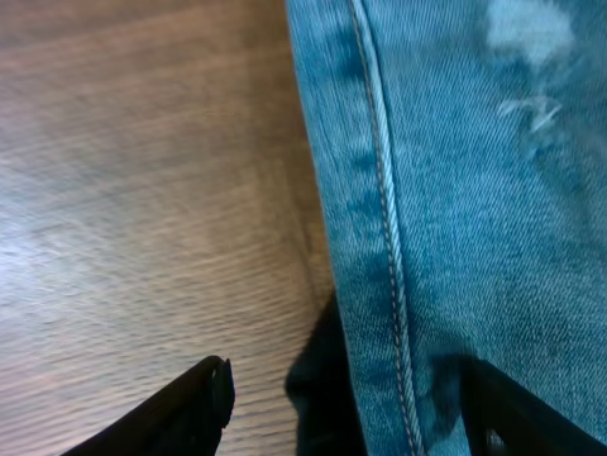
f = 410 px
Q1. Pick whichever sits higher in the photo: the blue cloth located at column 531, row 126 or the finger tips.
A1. the blue cloth located at column 531, row 126

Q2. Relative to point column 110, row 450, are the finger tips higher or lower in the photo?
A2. higher

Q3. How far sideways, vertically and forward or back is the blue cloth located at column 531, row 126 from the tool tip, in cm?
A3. 4.4cm to the right, 5.2cm up and 2.7cm forward

